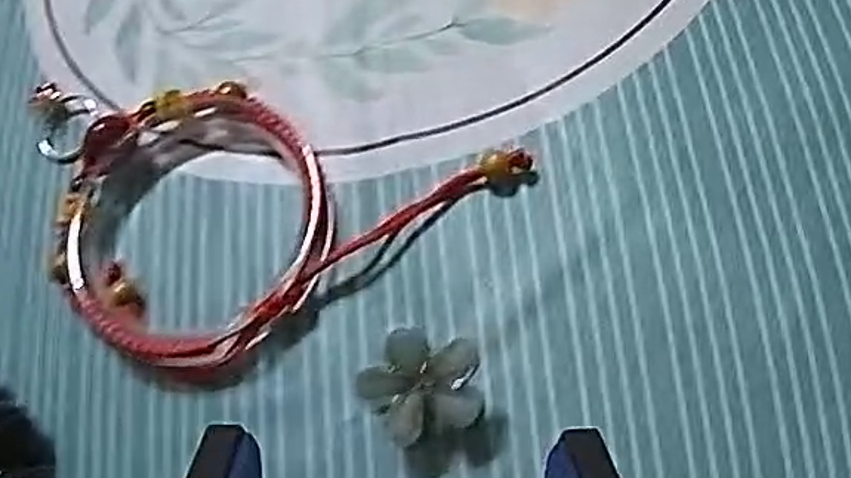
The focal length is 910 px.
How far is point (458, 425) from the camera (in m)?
0.157
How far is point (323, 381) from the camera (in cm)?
16.9
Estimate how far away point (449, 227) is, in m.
0.175
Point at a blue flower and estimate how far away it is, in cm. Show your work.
Position in the image: (418, 384)
Opposite edges: (365, 399), (478, 366)
Apparent size = sqrt((478 - 365)^2 + (399 - 366)^2) = 118 px
Real size: about 2.2 cm
Distance = focal length * real size / apparent size = 910 * 2.2 / 118 = 17.0 cm
